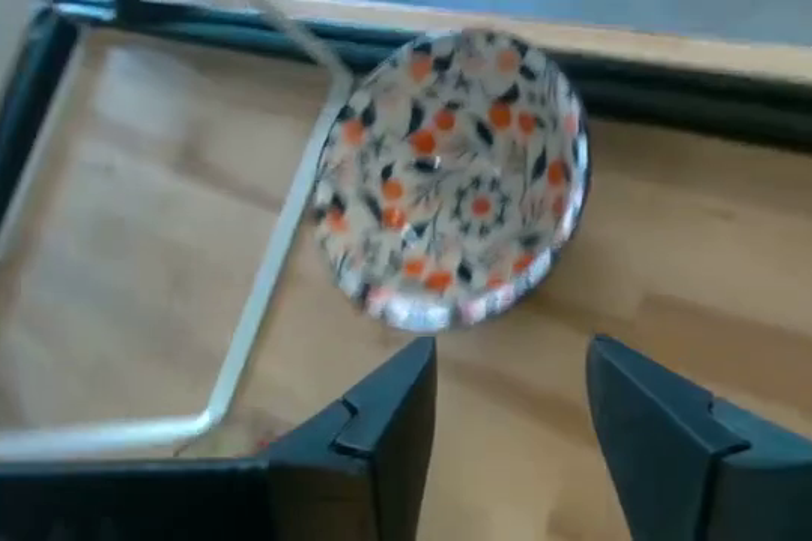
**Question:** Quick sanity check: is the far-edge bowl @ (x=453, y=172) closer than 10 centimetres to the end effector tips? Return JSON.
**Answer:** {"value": false}

